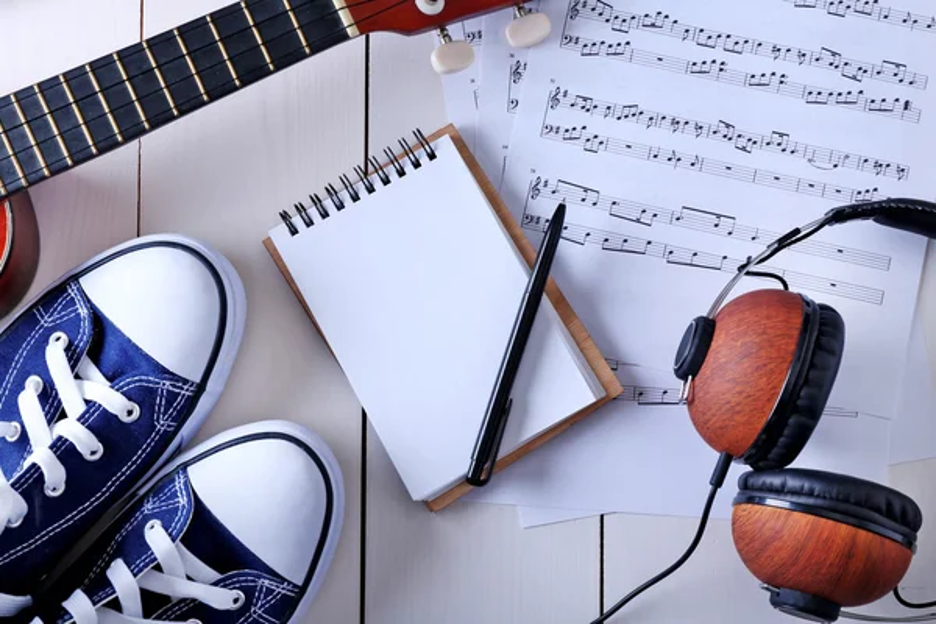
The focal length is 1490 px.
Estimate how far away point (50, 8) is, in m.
0.746
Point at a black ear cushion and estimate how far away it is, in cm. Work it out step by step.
Position in the image: (838, 496)
Endpoints: (741, 475), (922, 515)
Size in pixels = √((922 − 741)² + (515 − 475)²) = 185 px
Real size ≈ 7.6 cm
Distance from the camera = focal length × real size / size in pixels = 1490 × 7.6 / 185 = 61.2 cm
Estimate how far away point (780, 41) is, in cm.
73.3
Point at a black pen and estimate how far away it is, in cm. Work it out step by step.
Position in the image: (512, 359)
Endpoints: (475, 484), (562, 203)
Size in pixels = √((562 − 475)² + (484 − 203)²) = 294 px
Real size ≈ 13.9 cm
Distance from the camera = focal length × real size / size in pixels = 1490 × 13.9 / 294 = 70.4 cm
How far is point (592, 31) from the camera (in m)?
0.736
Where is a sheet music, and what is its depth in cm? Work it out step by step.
Position in the image: (663, 454)
Endpoints: (467, 498), (888, 436)
Size in pixels = √((888 − 467)² + (498 − 436)²) = 426 px
Real size ≈ 20.7 cm
Distance from the camera = focal length × real size / size in pixels = 1490 × 20.7 / 426 = 72.4 cm
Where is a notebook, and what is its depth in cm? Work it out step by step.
Position in the image: (434, 311)
Endpoints: (347, 177), (521, 454)
Size in pixels = √((521 − 347)² + (454 − 177)²) = 327 px
Real size ≈ 15.9 cm
Distance from the camera = focal length × real size / size in pixels = 1490 × 15.9 / 327 = 72.4 cm
